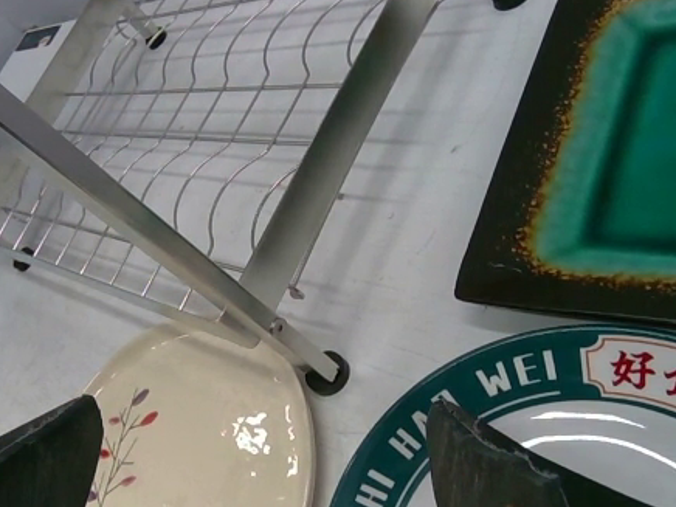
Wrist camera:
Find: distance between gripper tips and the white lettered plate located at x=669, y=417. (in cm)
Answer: It measures 16.3 centimetres.
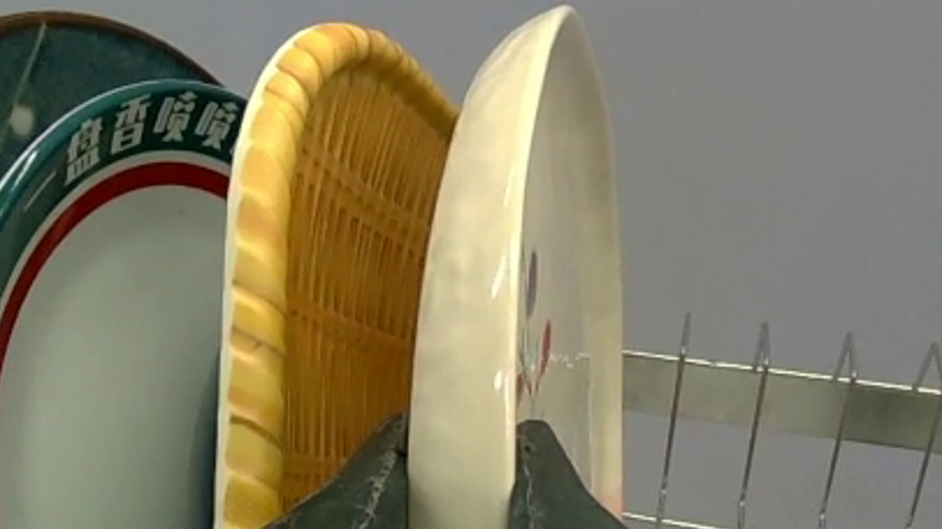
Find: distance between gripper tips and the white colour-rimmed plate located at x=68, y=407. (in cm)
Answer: It measures 10.9 centimetres.
